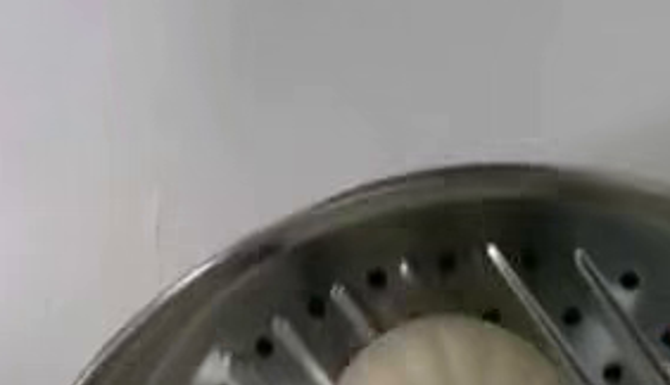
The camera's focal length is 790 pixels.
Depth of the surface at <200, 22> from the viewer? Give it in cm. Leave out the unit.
42.6
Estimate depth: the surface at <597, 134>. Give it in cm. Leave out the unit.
40.5
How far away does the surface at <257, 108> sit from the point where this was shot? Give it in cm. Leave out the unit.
42.3
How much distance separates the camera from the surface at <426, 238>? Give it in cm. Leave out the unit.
26.5
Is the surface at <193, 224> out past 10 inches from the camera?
yes
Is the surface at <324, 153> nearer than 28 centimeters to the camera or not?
no
